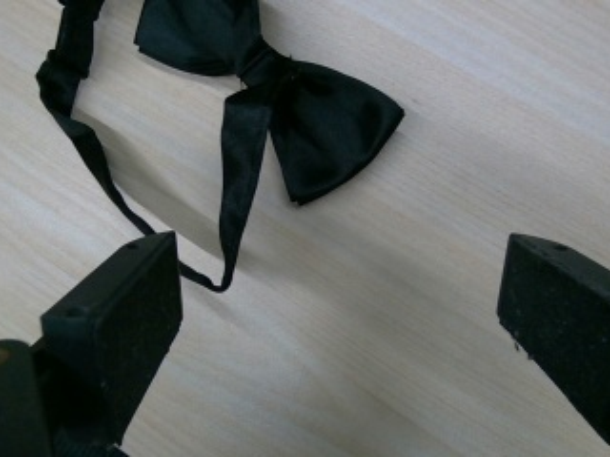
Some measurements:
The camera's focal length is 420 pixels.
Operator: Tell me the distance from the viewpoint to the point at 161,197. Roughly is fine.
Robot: The camera is 16cm from the point at 161,197.
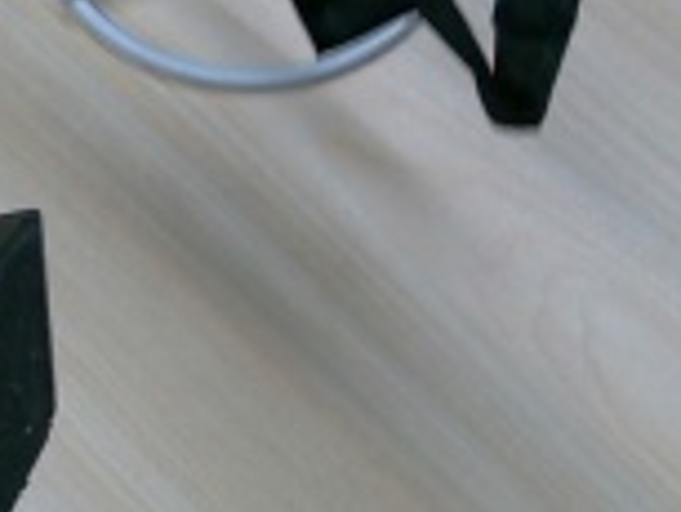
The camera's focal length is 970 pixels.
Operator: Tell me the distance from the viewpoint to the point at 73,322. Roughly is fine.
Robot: The camera is 26cm from the point at 73,322.
